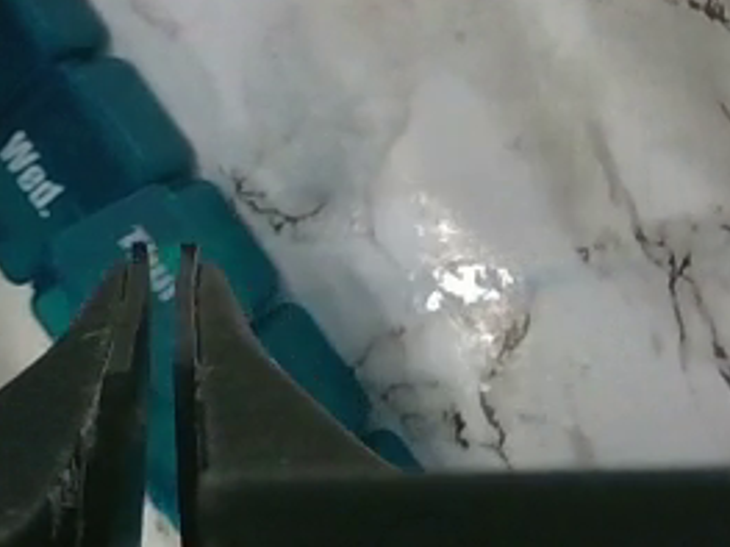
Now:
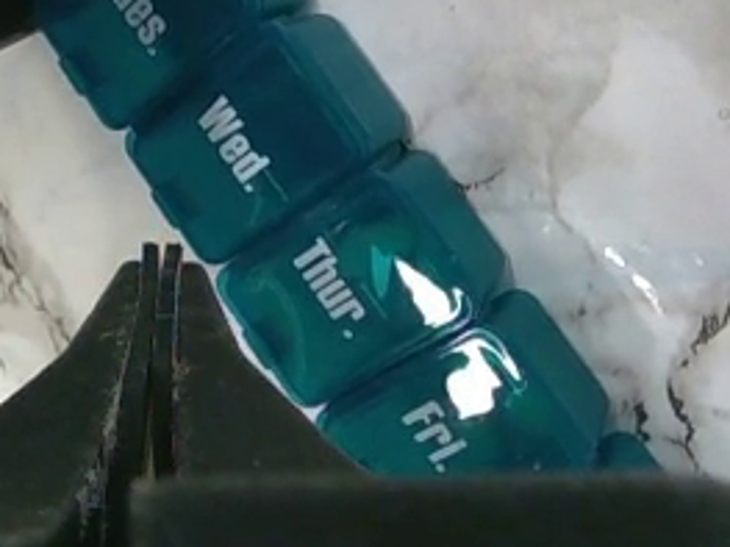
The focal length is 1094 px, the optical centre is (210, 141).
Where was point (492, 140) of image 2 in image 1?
[315, 176]
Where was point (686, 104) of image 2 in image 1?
[478, 137]
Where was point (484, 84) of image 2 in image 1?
[305, 125]
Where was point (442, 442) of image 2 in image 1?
hidden
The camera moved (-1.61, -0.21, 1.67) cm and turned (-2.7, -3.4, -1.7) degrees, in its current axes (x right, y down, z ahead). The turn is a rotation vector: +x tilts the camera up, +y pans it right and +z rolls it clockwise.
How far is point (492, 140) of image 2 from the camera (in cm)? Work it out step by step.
Match in image 1: (315, 176)
Lens distortion: small
Corrected for the turn = (315, 176) rotated by (2.7, 3.4, 1.7) degrees = (381, 129)
Shift in x = 381 - 492 = -111 px
Pixels from centre = 381 - 210 = 171 px
Depth = (focal length · move right - pixels from centre · move ahead) / shift = (1094 · (-1.61) - 171 · 1.67) / (-111) = (-1761.34 - 285.57) / (-111) = -2046.91 / (-111) = 18.4 cm
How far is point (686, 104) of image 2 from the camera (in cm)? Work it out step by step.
Match in image 1: (478, 137)
Lens distortion: small
Corrected for the turn = (478, 137) rotated by (2.7, 3.4, 1.7) degrees = (549, 94)
Shift in x = 549 - 686 = -137 px
Pixels from centre = 549 - 210 = 339 px
Depth = (focal length · move right - pixels from centre · move ahead) / shift = (1094 · (-1.61) - 339 · 1.67) / (-137) = (-1761.34 - 566.13) / (-137) = -2327.47 / (-137) = 17.0 cm
